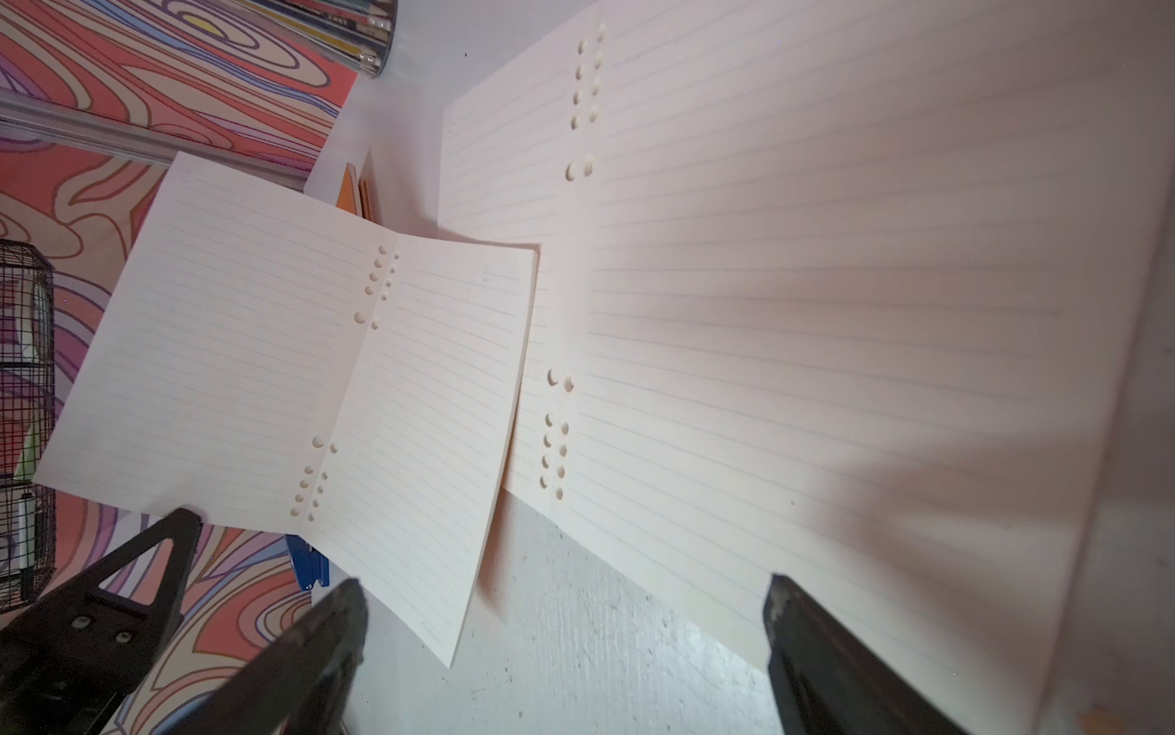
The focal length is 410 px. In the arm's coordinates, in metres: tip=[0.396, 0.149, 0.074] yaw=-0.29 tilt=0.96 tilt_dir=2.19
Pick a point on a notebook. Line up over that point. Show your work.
Notebook: at (295, 391)
Where the gripper would land: (709, 542)
Offset right in the image ≈ -0.278 m
Offset up in the image ≈ 0.046 m
Image right, in the arm's axes = (cos(yaw), sin(yaw)) = (cos(-0.29), sin(-0.29)) = (0.958, -0.286)
Image up, in the arm's axes = (-sin(yaw), cos(yaw)) = (0.286, 0.958)
Move = offset right × image right + offset up × image up = -0.278 × (0.958, -0.286) + 0.046 × (0.286, 0.958) = (-0.253, 0.124) m
New position = tip + move = (0.396, 0.149) + (-0.253, 0.124) = (0.143, 0.273) m
Length of the move = √((-0.253)² + 0.124²) = 0.282 m
Lined up already (within 0.02 m)? 0.282 ≥ 0.02, so no
